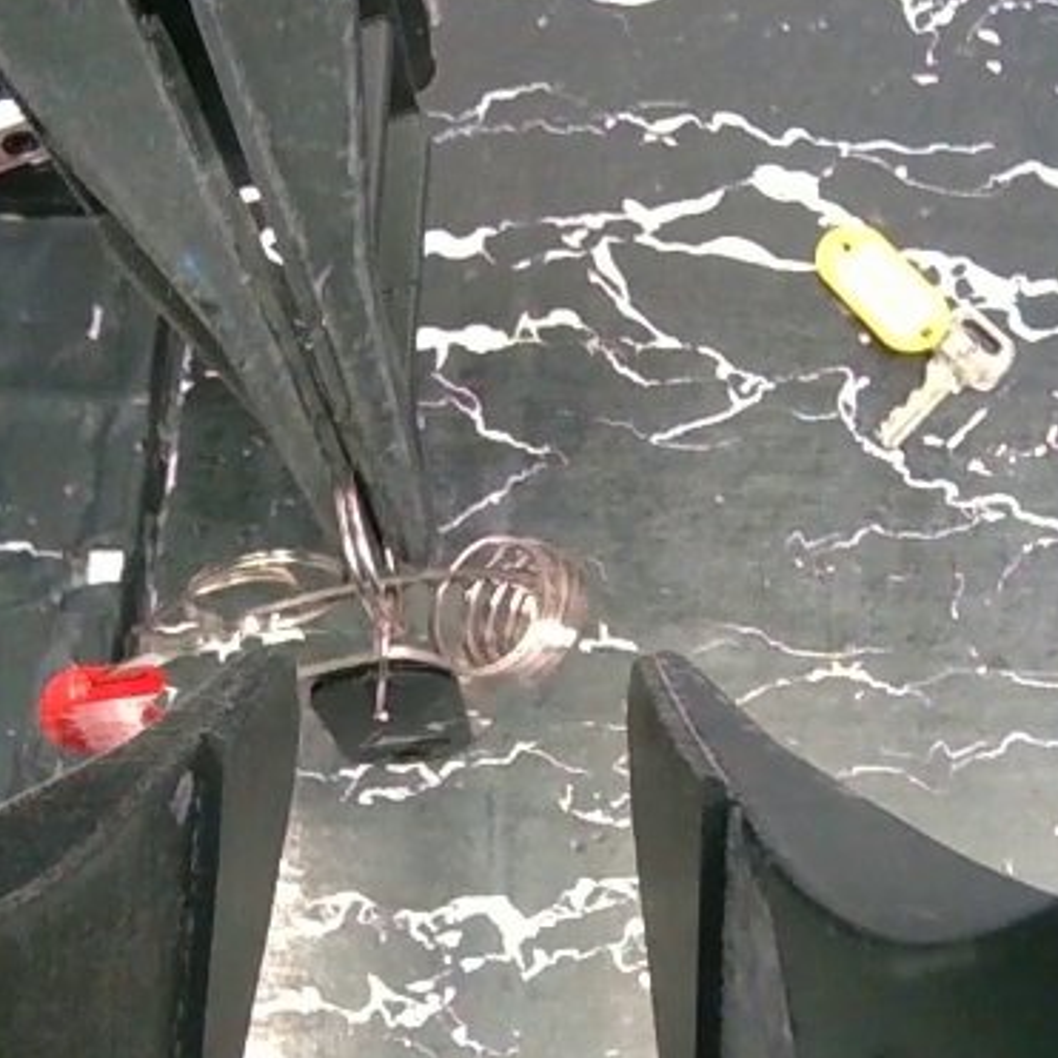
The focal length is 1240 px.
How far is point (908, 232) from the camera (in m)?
0.39
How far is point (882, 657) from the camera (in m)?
0.35
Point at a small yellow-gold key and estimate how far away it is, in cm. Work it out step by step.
Pixel: (899, 303)
Endpoints: (828, 232), (939, 343)
Span in the image = √((939 − 828)² + (343 − 232)²) = 157 px
Real span ≈ 4.9 cm
Distance = focal length × real span ÷ span in the image = 1240 × 4.9 ÷ 157 = 38.7 cm
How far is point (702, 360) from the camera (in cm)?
37.8
